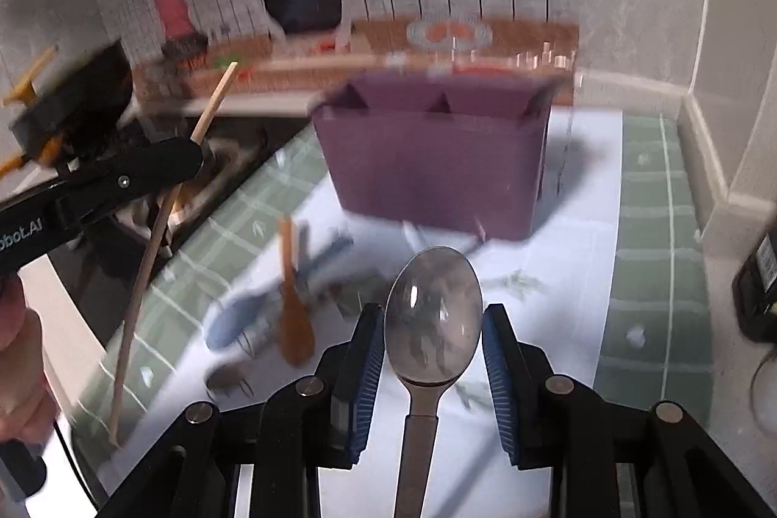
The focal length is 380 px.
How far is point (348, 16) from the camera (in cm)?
47.4
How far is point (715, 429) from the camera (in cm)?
16.5
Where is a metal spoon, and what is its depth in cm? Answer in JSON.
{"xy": [432, 322], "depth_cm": 12.2}
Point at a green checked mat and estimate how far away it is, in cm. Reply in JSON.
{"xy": [655, 291], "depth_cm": 24.1}
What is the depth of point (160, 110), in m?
0.728
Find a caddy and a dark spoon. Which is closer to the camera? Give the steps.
Caddy: at (435, 176), depth ≈ 27.9 cm
Dark spoon: at (228, 380), depth ≈ 23.7 cm
Depths: 23.7 < 27.9
Answer: dark spoon
